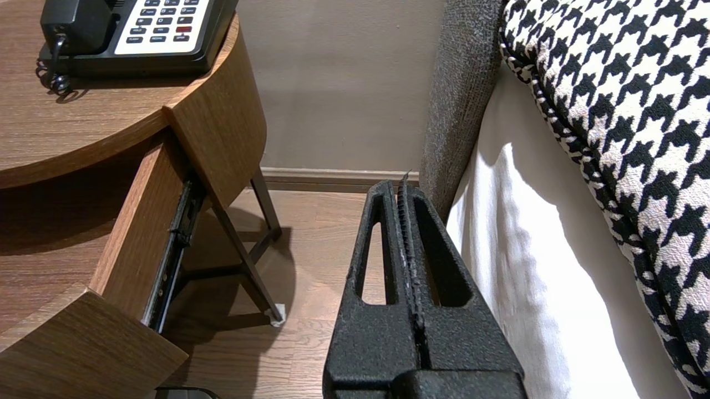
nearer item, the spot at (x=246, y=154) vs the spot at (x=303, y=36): The spot at (x=246, y=154)
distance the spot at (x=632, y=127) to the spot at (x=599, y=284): 99 millimeters
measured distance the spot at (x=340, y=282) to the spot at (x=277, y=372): 249 millimeters
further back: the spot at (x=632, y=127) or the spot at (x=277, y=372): The spot at (x=277, y=372)
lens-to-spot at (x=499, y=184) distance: 362 millimeters
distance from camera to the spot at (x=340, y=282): 898 millimeters
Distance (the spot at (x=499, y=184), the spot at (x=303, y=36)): 519 millimeters
